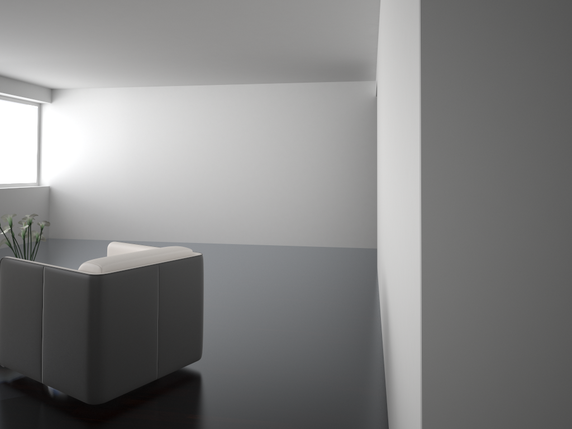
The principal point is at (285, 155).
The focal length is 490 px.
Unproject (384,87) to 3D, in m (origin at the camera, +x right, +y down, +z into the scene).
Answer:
(0.57, -0.39, 2.84)

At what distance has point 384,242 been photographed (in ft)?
9.76

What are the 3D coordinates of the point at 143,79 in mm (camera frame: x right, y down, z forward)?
(-2120, -1135, 7305)

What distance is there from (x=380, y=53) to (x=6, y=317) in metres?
3.25

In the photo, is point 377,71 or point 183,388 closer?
point 183,388

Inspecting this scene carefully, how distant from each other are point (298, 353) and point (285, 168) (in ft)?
15.0

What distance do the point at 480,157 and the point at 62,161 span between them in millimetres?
8429

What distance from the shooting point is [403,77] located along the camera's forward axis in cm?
122

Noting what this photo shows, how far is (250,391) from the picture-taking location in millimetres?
2578

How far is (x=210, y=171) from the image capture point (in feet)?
25.5

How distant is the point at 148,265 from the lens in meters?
2.57

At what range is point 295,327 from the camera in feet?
11.9

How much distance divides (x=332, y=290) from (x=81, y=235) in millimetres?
5077

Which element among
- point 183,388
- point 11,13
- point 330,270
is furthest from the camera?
point 330,270

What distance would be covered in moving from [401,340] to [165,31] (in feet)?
13.6

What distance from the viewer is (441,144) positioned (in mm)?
816

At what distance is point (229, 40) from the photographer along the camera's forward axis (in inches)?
201

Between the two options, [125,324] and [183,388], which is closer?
[125,324]

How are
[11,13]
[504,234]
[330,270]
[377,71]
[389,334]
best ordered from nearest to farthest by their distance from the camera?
[504,234], [389,334], [11,13], [377,71], [330,270]

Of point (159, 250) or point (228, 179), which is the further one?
point (228, 179)

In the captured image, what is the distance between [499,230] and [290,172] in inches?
266

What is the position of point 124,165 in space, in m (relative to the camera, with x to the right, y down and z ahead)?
(-2.63, 0.16, 8.02)

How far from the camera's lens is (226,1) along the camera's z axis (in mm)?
3918
